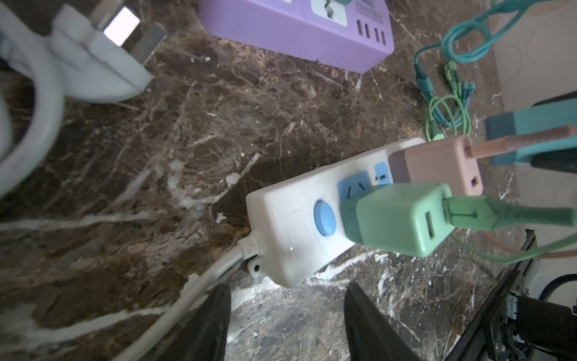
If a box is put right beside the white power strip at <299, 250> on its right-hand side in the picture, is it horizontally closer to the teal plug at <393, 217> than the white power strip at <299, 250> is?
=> yes
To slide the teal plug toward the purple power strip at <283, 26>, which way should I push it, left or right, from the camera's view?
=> left
